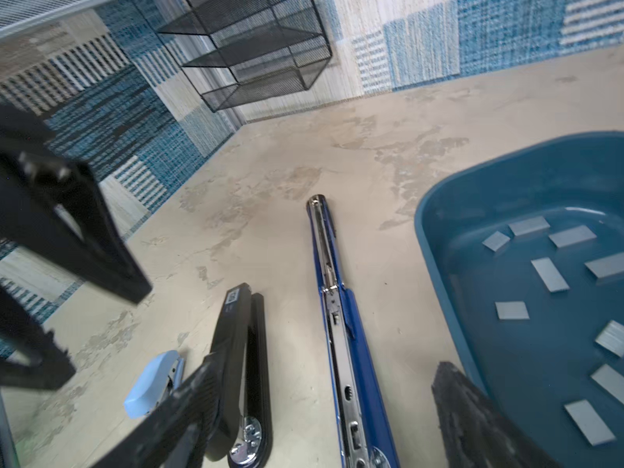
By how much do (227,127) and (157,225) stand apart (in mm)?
405

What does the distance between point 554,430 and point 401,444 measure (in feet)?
0.287

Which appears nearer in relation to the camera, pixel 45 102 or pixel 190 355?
pixel 190 355

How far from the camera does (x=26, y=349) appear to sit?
138 millimetres

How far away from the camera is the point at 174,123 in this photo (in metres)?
0.727

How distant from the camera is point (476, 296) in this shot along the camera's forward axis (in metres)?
0.205

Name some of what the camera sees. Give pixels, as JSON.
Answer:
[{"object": "teal tray", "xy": [434, 250]}]

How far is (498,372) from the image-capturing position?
17.0 cm

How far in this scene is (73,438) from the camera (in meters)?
0.304

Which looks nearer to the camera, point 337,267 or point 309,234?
point 337,267

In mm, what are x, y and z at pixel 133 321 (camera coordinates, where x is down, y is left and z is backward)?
(118, 255, -395)

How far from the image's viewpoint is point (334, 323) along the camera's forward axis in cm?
22.2

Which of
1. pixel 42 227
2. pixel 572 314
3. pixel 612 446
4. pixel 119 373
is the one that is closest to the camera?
pixel 42 227

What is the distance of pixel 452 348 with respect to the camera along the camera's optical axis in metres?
0.194

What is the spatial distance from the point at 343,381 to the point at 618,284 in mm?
200

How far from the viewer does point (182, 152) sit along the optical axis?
2.457 ft

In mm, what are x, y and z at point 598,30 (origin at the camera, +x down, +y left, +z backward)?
(-277, -416, -355)

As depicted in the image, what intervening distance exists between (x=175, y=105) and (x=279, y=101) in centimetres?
27.5
